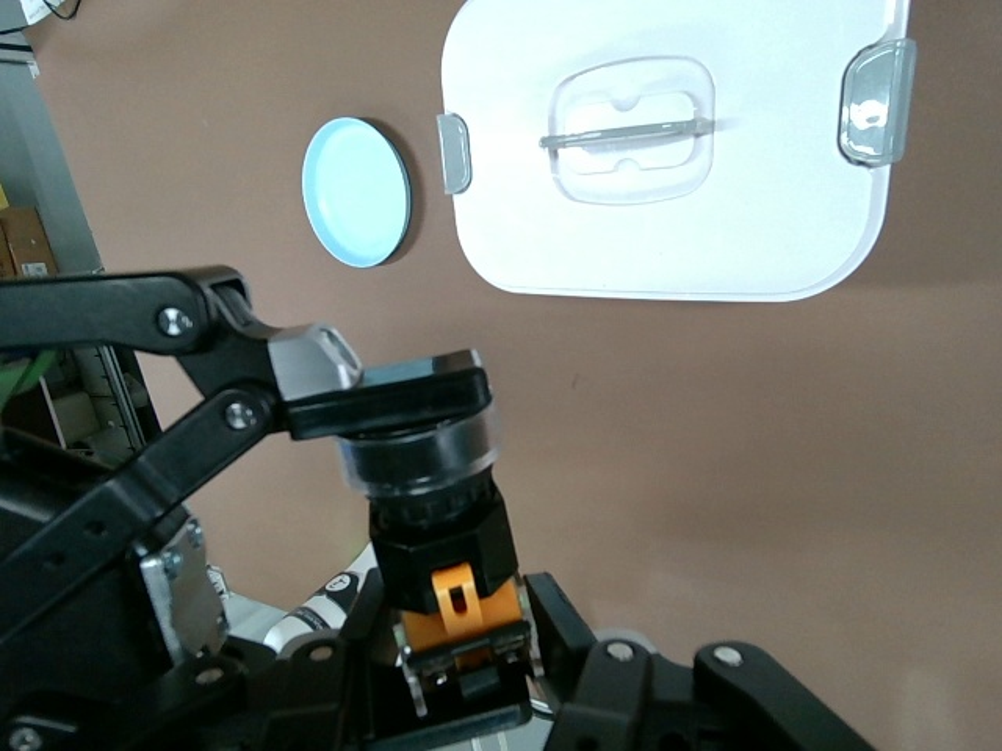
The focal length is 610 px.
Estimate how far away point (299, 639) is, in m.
0.123
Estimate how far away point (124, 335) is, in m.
0.112
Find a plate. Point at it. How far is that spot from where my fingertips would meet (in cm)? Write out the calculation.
Where the fingertips would meet: pixel (464, 598), depth ≈ 16.4 cm
Plate: pixel (356, 186), depth ≈ 76.7 cm
Forward = object depth − fingertip depth = 76.7 − 16.4 = 60.3 cm
Right of the fingertips ≈ -17.7 cm
Down from the fingertips ≈ -30.2 cm
Total distance = √(forward² + right² + down²) = √(60.3² + (-17.7)² + (-30.2)²) = 69.7 cm
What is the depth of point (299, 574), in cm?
117.8
